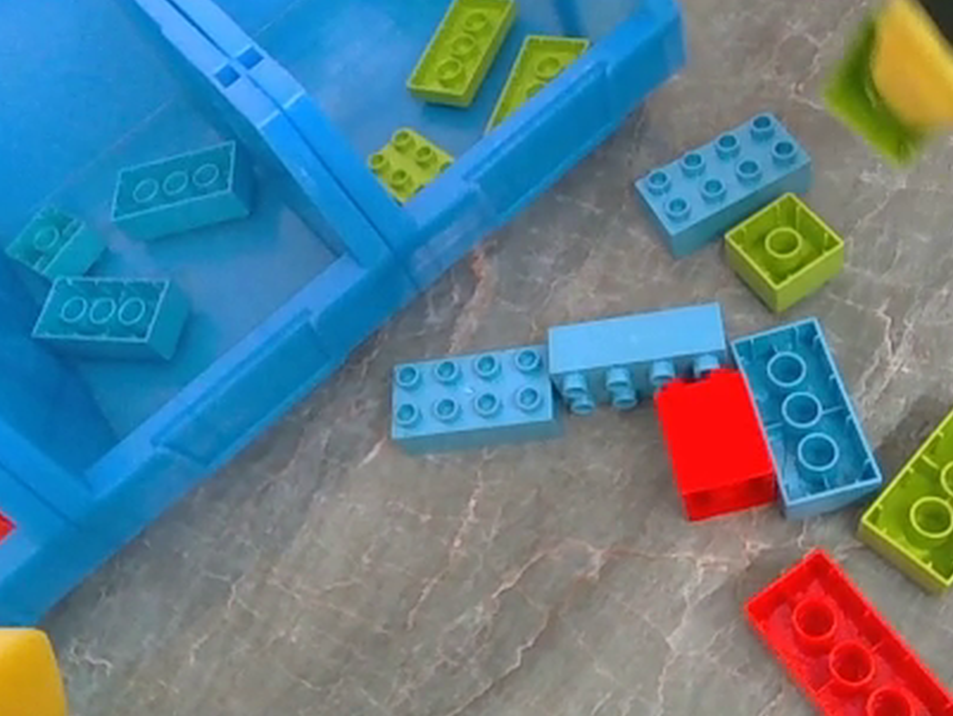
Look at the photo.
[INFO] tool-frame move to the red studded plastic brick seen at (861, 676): 10 cm right, then 15 cm down, then 14 cm forward
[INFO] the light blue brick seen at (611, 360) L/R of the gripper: right
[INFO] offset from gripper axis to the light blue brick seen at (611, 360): 3 cm right, then 8 cm down
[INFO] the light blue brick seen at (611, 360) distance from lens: 34 cm
